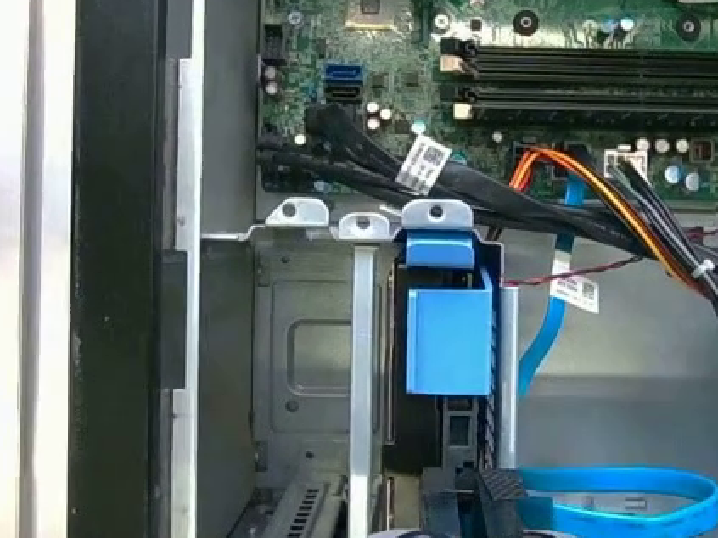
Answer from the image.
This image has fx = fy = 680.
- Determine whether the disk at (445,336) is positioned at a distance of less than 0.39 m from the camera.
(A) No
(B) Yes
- B
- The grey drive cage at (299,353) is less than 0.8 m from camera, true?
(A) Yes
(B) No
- A
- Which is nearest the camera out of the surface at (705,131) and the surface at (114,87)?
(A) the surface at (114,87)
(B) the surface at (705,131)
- A
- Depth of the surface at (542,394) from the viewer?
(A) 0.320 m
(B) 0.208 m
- A
